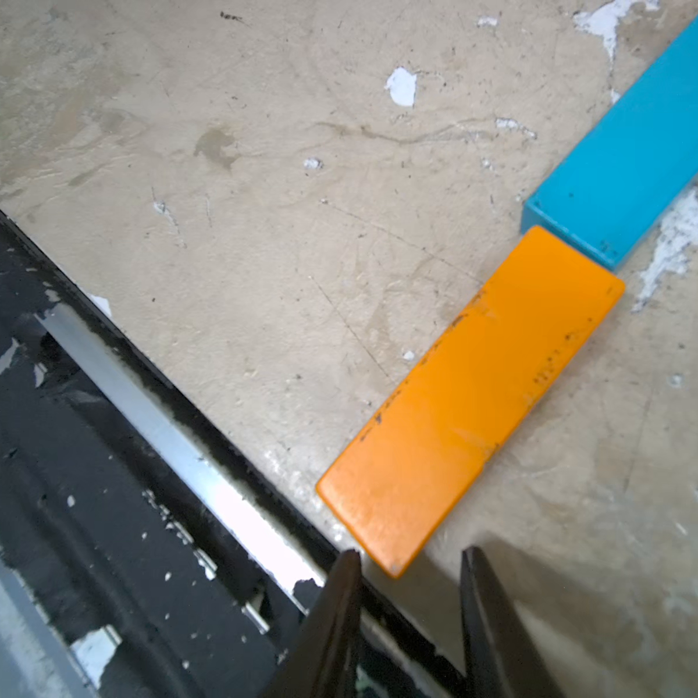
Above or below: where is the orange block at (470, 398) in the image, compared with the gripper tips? Above
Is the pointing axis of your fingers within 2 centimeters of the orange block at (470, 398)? No
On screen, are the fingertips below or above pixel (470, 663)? Above
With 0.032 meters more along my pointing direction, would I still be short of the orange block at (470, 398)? No
